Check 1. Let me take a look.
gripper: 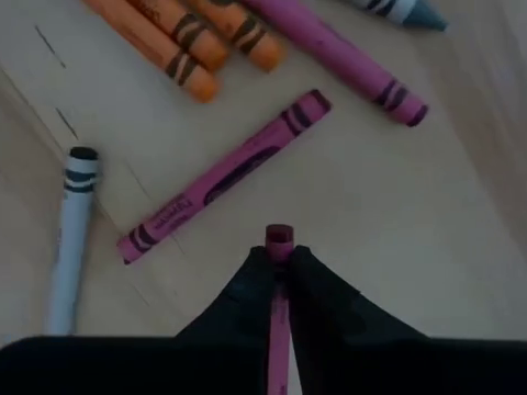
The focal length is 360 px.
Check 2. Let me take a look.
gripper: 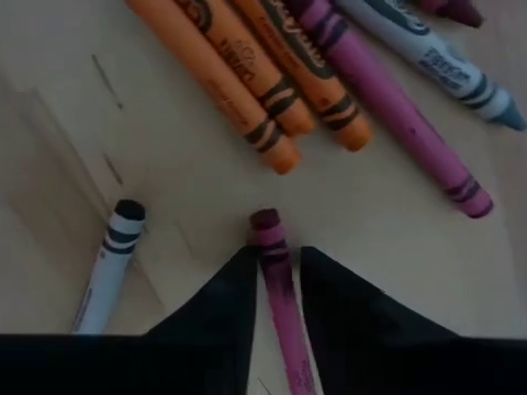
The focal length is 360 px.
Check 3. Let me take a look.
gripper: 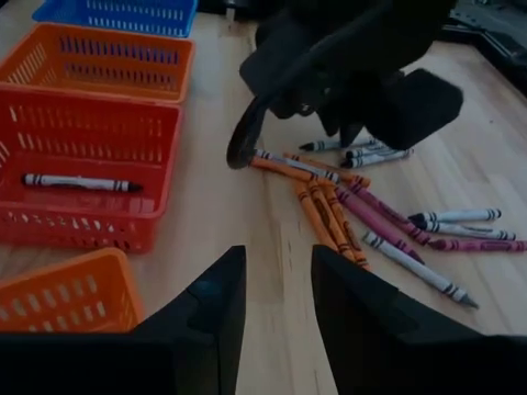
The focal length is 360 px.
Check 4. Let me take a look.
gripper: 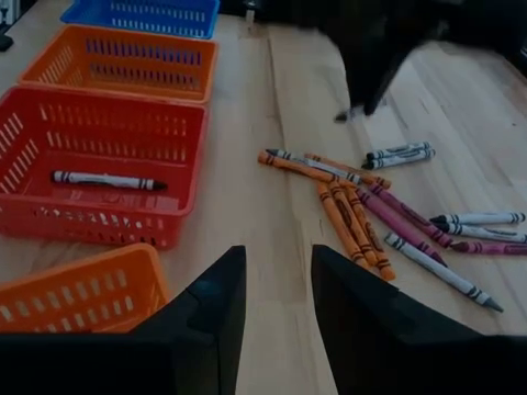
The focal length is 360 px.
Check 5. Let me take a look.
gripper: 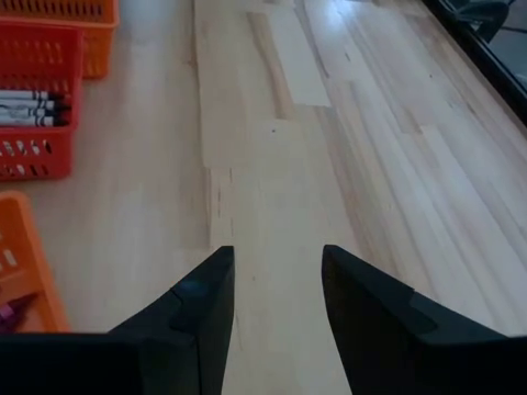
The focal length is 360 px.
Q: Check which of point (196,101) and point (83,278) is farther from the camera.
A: Point (196,101).
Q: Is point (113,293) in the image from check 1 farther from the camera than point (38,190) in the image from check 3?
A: No.
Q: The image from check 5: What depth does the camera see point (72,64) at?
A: About 0.26 metres.
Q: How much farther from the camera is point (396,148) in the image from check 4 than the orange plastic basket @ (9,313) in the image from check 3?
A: 0.20 metres.
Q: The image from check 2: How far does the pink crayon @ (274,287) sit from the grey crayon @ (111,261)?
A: About 0.05 metres.
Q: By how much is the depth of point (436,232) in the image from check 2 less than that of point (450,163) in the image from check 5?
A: 0.25 metres.
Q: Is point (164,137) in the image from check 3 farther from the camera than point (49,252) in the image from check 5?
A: Yes.
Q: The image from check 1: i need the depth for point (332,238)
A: About 0.12 metres.
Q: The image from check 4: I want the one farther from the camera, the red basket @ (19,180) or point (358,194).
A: Point (358,194).
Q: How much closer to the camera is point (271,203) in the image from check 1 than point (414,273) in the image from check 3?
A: 0.16 metres.
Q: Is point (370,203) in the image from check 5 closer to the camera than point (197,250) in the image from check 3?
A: No.
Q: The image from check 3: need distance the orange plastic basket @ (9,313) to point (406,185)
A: About 0.32 metres.
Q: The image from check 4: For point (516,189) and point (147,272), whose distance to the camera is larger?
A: Point (516,189).
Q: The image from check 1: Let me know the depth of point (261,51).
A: About 0.10 metres.
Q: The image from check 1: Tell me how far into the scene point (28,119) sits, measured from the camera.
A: About 0.10 metres.
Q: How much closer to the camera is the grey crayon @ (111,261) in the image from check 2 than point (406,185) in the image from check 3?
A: 0.25 metres.
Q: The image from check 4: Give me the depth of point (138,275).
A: About 0.19 metres.
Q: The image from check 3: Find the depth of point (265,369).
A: About 0.21 metres.
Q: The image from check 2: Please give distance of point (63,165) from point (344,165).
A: About 0.07 metres.
